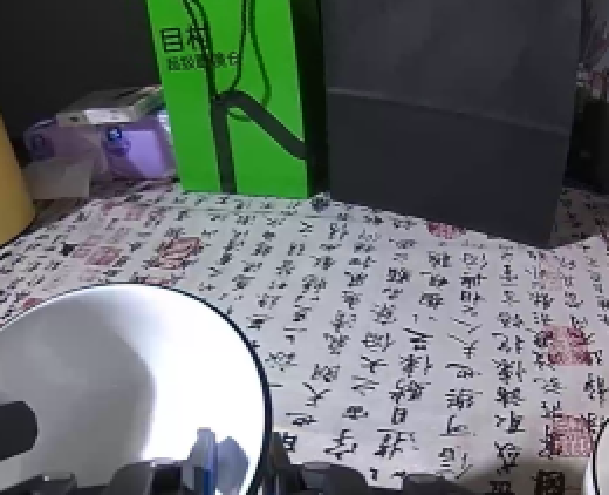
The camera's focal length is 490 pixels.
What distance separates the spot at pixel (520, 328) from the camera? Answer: About 39.1 centimeters
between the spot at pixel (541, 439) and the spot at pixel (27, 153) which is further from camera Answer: The spot at pixel (27, 153)
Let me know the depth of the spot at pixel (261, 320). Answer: About 41.5 centimeters
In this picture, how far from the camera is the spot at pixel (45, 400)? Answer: About 15.0 centimeters
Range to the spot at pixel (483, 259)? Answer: About 47.2 centimeters
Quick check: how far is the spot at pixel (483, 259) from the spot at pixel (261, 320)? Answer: About 23.2 centimeters
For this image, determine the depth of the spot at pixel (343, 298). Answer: About 43.5 centimeters
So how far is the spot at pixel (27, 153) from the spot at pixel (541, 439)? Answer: About 76.7 centimeters
